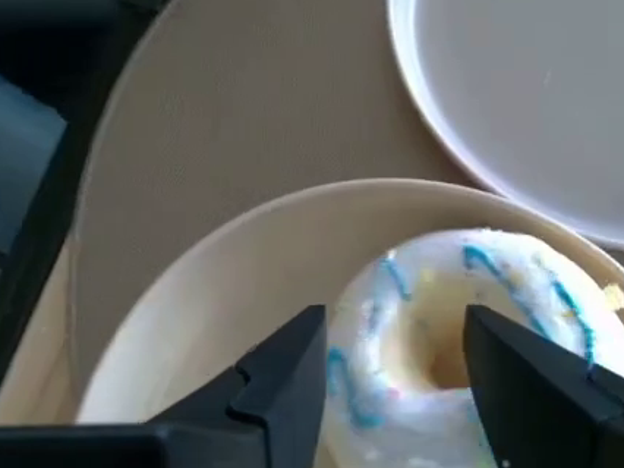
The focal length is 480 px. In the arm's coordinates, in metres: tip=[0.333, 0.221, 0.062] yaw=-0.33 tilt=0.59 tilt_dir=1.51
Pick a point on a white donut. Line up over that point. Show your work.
White donut: pixel (397, 433)
Going straight down, the gripper lands at: (407, 326)
Gap right in the image ≈ -0.002 m
Gap up in the image ≈ -0.025 m
Image right, in the arm's axes = (cos(yaw), sin(yaw)) = (cos(-0.33), sin(-0.33)) = (0.946, -0.324)
Image up, in the arm's axes = (-sin(yaw), cos(yaw)) = (0.324, 0.946)
Move = gap right · image right + gap up · image up = -0.002 · (0.946, -0.324) + (-0.025) · (0.324, 0.946) = (-0.010, -0.023) m
Target = tip + move = (0.333, 0.221) + (-0.010, -0.023) = (0.323, 0.198) m
Distance to move = √((-0.010)² + (-0.023)²) = 0.025 m
Lined up before the move (within 0.02 m)? 0.025 ≥ 0.02, so no
